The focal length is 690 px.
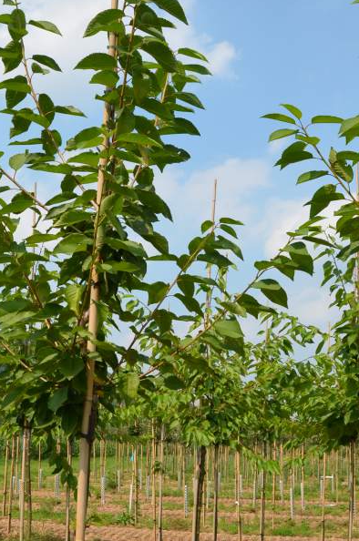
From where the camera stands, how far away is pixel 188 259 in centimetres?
296

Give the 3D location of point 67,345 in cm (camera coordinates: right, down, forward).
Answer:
(-49, 33, 297)

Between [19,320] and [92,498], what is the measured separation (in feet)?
85.1

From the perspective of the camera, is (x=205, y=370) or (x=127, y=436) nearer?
(x=205, y=370)

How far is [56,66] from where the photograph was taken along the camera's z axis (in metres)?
2.73

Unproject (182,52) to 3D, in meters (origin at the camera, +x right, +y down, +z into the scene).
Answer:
(0.01, -0.87, 2.90)

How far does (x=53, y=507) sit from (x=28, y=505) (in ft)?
54.2

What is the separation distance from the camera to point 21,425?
787 cm

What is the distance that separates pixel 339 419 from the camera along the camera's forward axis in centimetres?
827

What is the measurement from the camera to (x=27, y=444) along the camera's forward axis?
7216 mm

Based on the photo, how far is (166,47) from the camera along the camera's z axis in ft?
8.75

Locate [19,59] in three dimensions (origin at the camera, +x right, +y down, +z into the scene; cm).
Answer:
(-61, -80, 270)

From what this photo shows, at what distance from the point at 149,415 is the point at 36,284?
11280mm

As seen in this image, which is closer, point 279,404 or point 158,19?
point 158,19

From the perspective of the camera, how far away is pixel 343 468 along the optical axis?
4073 centimetres

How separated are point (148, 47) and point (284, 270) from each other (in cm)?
101

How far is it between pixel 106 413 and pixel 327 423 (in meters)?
4.21

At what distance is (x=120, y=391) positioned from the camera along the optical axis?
2959 millimetres

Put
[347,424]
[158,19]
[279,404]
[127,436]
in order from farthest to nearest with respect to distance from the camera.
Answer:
[279,404]
[347,424]
[127,436]
[158,19]

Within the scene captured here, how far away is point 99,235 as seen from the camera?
2805mm

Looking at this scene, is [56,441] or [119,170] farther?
[56,441]

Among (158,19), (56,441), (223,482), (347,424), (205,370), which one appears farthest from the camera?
(223,482)

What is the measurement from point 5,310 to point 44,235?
348mm
